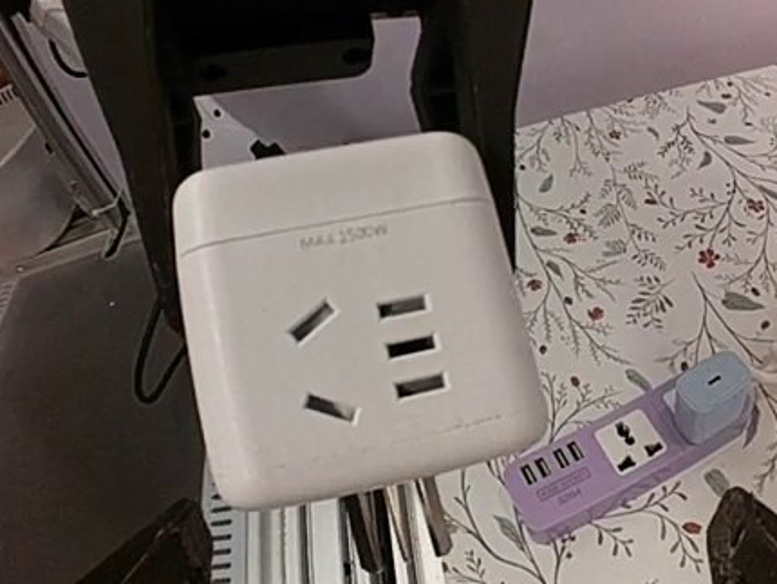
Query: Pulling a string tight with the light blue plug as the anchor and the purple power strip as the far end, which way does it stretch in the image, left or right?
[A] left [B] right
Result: A
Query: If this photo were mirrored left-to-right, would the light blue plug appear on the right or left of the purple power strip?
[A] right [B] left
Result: B
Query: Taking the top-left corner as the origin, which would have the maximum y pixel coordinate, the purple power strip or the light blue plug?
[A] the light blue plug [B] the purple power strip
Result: B
